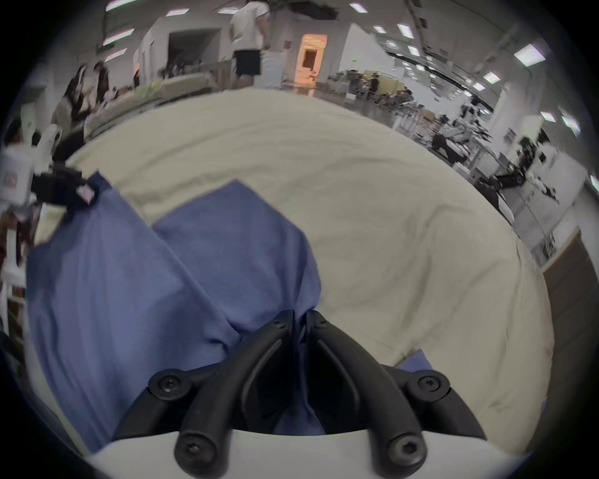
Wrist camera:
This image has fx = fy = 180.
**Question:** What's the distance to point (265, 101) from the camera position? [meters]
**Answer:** 0.505 m

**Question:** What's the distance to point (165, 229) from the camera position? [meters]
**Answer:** 0.123 m

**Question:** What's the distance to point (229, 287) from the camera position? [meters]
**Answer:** 0.111 m

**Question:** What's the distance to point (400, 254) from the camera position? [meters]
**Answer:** 0.170 m

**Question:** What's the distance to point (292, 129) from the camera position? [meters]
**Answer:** 0.328 m

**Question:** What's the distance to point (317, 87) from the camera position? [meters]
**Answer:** 4.986 m

